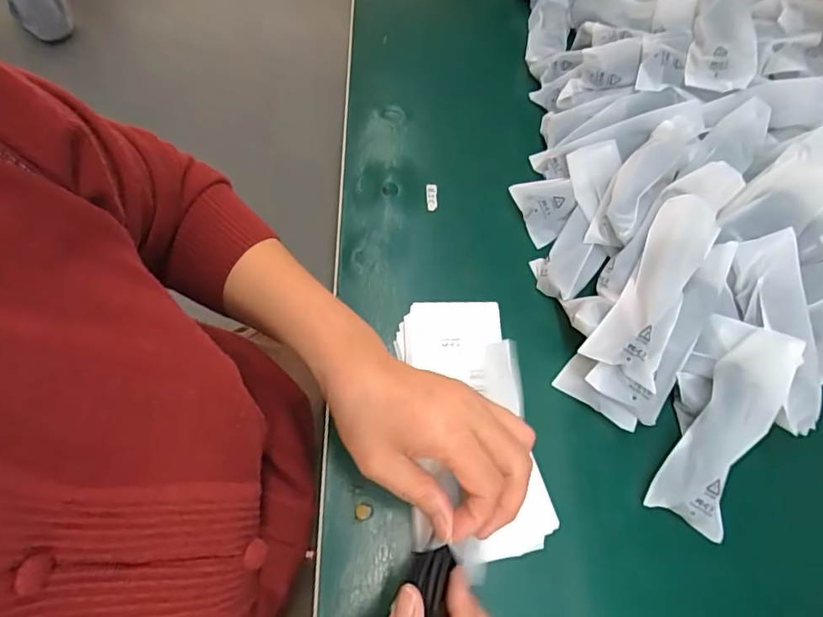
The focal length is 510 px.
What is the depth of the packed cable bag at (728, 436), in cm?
36.6
